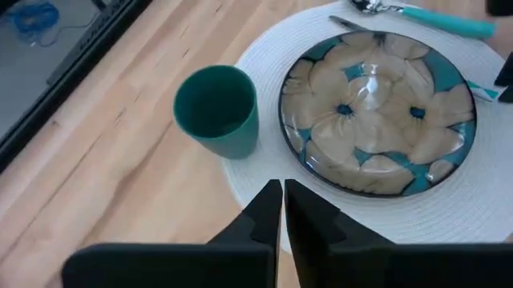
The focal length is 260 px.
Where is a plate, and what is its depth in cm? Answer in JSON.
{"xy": [378, 116], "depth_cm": 30.6}
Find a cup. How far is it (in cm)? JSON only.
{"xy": [214, 107], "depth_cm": 29.3}
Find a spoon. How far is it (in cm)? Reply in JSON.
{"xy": [469, 28], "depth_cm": 32.5}
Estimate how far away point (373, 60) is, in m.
0.33
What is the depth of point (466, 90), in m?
0.28
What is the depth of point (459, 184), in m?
0.28
